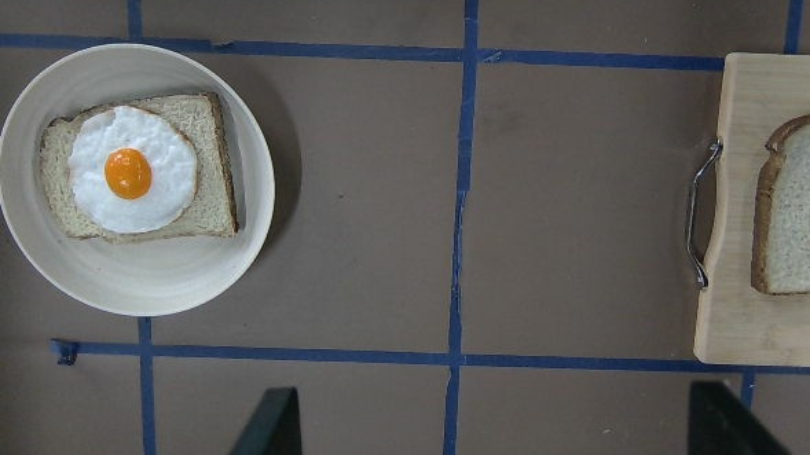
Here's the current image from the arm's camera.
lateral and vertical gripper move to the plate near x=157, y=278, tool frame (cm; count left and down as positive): +23.1, +6.2
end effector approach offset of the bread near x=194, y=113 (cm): 30.5
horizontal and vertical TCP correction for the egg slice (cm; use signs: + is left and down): +23.3, -3.0
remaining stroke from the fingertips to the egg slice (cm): 29.5
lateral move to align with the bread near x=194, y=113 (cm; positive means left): +19.0
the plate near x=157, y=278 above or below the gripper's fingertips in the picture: above
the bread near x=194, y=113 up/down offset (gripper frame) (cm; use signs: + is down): -6.4
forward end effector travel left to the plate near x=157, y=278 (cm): 32.2
